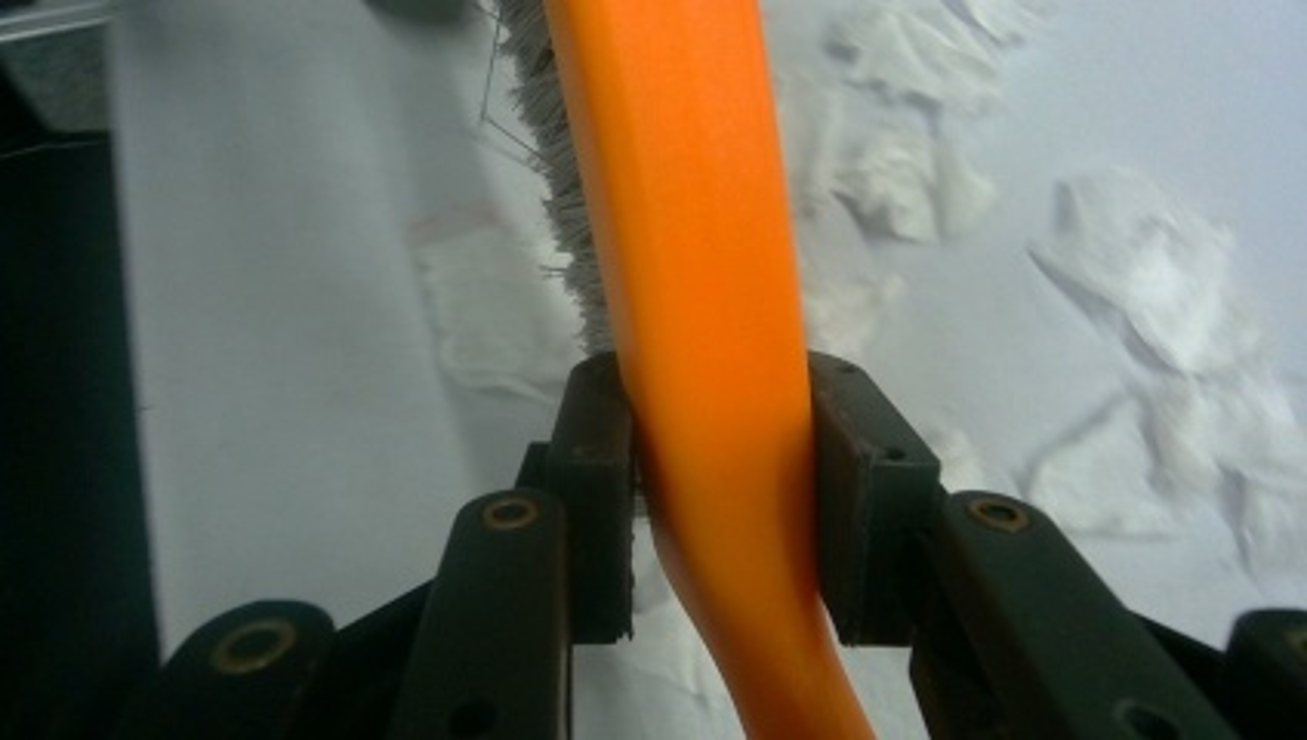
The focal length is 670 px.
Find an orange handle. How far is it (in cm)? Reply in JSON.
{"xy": [661, 60], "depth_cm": 7.2}
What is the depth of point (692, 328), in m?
0.080
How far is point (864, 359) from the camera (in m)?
0.199
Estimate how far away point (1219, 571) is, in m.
0.186
